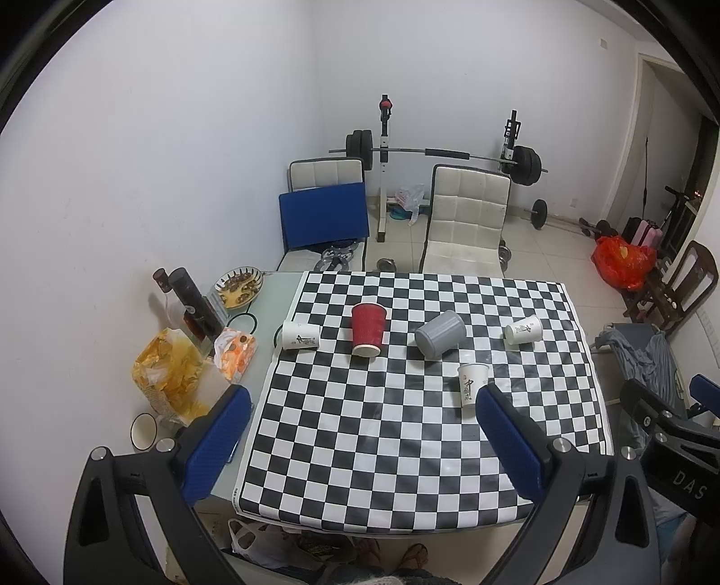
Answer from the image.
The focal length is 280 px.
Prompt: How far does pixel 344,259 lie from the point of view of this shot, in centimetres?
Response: 137.4 centimetres

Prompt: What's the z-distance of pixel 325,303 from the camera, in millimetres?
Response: 785 millimetres

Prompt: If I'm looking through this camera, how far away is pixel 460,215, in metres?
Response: 1.322 metres

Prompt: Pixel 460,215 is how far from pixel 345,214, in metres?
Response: 0.600 metres

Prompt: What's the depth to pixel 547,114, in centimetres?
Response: 157.7 centimetres

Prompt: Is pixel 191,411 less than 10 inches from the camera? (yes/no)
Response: no

